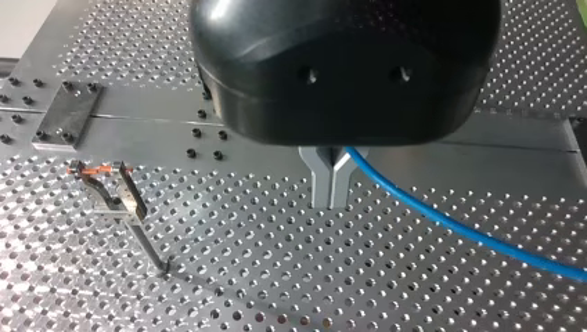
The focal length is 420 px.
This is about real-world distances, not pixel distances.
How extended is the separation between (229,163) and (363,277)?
7.52 inches

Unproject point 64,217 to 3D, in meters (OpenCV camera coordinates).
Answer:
(-0.236, 0.039, 0.427)

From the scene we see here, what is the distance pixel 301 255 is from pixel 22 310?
25.4cm

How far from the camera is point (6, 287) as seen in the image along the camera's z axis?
38.6 cm

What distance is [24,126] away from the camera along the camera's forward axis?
0.491m

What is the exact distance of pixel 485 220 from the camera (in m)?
0.439

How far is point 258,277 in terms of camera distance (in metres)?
0.398

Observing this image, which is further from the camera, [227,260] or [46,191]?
[46,191]

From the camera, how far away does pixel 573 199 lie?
0.456m

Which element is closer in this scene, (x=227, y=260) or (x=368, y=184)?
(x=227, y=260)

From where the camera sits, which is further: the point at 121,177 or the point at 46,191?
the point at 46,191

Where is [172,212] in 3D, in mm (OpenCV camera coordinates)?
(-130, 34, 436)

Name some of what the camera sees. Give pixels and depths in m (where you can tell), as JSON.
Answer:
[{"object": "blue cable", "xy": [449, 224]}, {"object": "clip post", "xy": [114, 201], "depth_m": 0.301}]

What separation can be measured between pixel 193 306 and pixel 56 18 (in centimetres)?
47.9

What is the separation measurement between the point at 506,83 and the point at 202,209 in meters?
0.419

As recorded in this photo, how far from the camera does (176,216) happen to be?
1.417ft

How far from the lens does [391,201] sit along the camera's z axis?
1.469ft

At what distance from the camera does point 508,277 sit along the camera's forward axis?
40.5 cm
